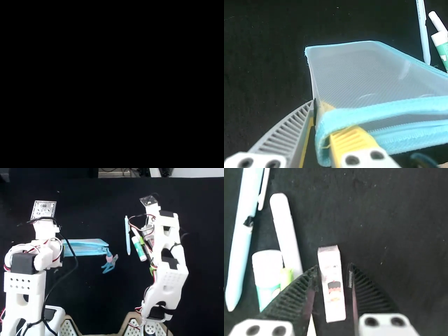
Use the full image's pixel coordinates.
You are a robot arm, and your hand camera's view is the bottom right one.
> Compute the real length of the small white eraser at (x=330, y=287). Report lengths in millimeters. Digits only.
63
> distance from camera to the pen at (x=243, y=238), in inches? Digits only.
5
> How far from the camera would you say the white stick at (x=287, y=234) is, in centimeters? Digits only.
12
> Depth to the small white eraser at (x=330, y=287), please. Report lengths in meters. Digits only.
0.12
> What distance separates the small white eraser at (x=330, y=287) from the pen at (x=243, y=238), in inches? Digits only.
3
